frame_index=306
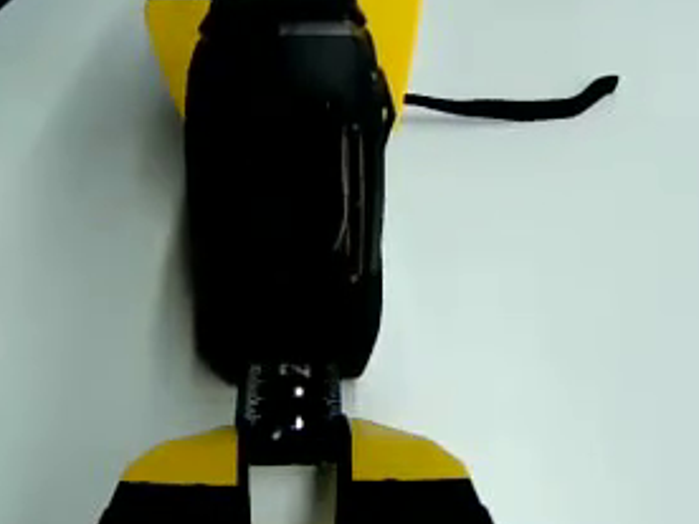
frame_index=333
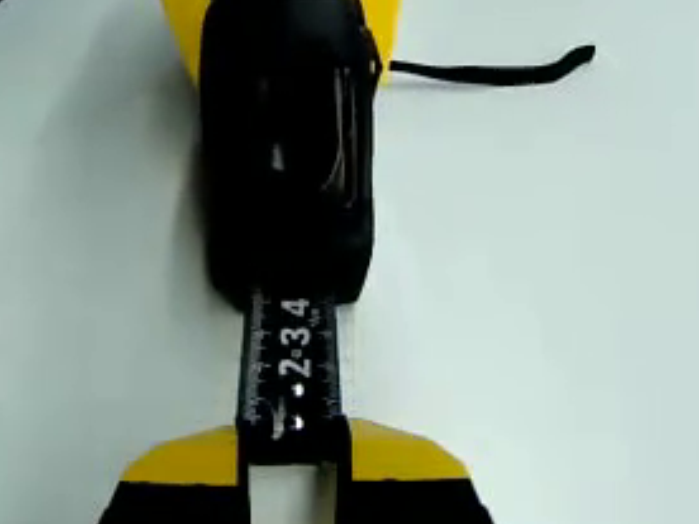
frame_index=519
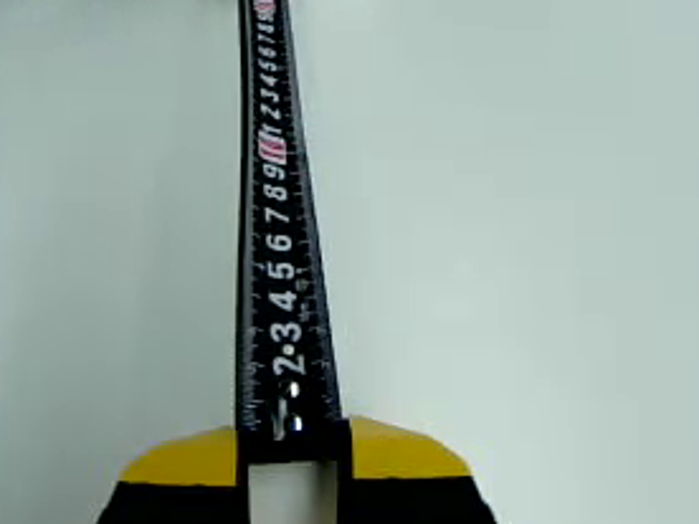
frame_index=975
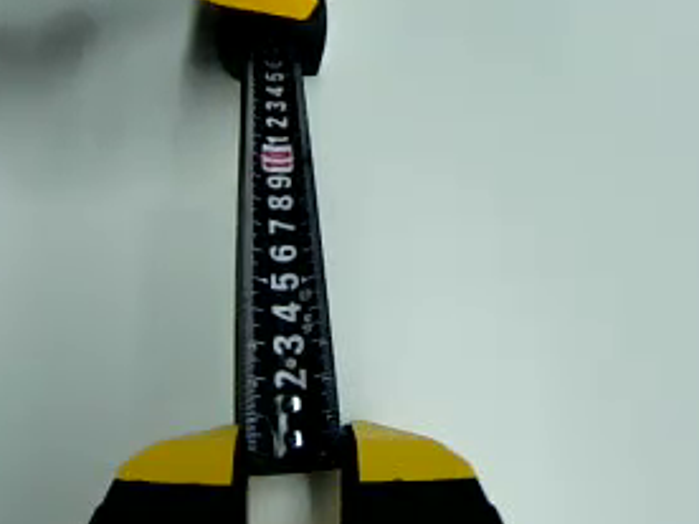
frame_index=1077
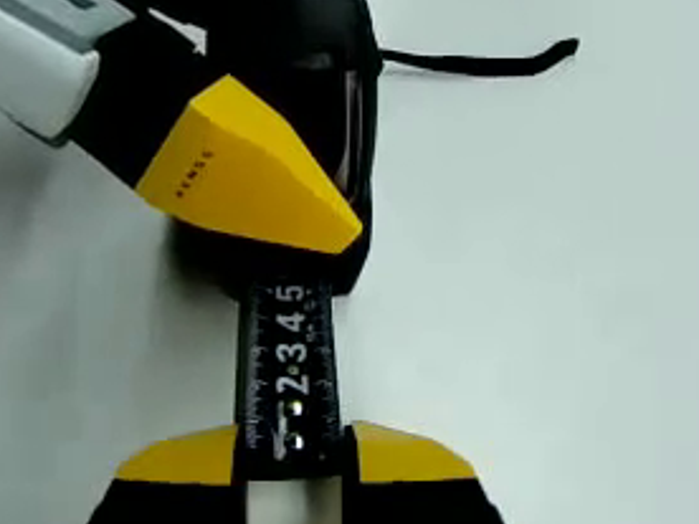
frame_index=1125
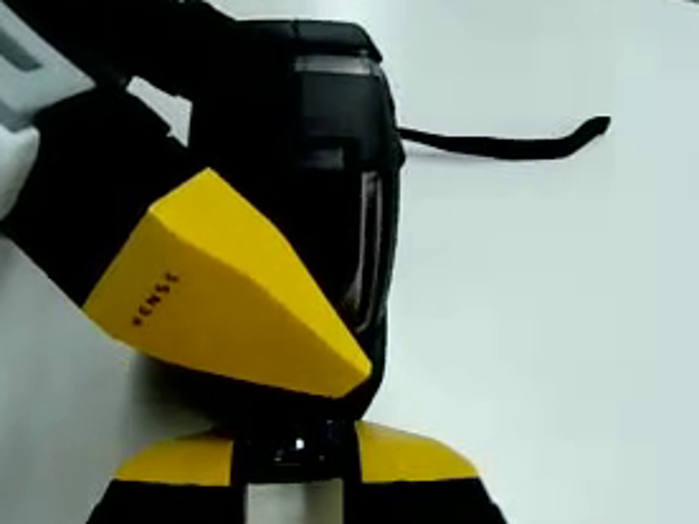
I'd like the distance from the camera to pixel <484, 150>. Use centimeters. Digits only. 23
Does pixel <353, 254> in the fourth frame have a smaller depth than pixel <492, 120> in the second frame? yes
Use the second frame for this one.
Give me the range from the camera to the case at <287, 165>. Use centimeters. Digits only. 13
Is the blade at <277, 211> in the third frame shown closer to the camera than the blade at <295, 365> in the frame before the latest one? no
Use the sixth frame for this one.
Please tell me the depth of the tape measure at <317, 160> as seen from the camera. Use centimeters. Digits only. 10
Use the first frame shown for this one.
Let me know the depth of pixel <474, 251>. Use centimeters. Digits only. 18
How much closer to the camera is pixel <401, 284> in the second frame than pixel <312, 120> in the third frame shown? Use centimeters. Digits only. 3
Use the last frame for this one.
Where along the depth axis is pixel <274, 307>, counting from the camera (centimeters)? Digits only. 8
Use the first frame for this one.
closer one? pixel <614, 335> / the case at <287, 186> case at <287, 186>
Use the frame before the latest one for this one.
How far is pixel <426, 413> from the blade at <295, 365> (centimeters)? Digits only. 4
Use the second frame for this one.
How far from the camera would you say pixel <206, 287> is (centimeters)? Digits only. 17
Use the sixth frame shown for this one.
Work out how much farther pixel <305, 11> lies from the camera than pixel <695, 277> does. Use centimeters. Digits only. 15
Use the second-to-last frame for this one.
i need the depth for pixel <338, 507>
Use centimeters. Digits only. 12
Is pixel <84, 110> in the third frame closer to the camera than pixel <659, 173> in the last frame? yes
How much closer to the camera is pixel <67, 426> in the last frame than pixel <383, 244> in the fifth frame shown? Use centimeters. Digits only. 5
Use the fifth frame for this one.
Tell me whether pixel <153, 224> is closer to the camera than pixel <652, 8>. yes
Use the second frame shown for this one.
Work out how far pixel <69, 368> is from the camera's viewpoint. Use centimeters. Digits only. 14
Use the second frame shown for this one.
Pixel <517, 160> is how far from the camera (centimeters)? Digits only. 21
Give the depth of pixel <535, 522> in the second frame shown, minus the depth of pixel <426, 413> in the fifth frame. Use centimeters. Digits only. -2
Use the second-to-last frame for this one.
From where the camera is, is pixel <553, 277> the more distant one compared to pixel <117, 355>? yes
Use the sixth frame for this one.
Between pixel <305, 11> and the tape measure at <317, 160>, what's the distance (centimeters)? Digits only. 28
